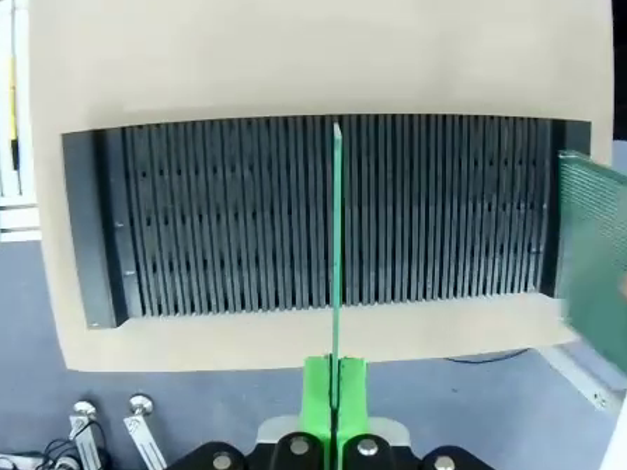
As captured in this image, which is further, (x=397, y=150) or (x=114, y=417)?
(x=114, y=417)

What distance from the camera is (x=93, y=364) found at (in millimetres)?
482

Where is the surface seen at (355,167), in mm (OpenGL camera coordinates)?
(37, 60, -442)

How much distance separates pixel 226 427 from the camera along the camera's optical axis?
151.0 cm

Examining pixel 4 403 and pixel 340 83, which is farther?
pixel 4 403

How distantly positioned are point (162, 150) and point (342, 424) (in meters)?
0.35

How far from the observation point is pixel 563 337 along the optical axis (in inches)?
20.85

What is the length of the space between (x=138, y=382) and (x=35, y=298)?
1.348ft

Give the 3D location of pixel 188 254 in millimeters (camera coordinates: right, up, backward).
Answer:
(-114, -17, -446)

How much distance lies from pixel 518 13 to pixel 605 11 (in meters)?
0.11

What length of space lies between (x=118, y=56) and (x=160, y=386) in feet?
4.10

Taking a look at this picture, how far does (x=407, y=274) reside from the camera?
1.542ft

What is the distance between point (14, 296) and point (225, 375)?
705 millimetres

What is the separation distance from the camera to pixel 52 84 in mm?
414

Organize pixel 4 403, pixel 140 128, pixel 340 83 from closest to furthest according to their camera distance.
pixel 140 128 < pixel 340 83 < pixel 4 403

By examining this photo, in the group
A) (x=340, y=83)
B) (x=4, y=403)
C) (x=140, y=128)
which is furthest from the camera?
(x=4, y=403)

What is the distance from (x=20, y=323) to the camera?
1367mm

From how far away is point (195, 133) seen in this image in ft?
1.39

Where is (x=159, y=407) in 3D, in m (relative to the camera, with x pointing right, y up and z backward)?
(-0.492, -0.543, -1.473)

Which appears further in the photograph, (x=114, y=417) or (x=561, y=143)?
(x=114, y=417)

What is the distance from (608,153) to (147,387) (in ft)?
4.60

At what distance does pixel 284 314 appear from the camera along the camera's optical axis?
487 millimetres

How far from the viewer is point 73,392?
143.6cm
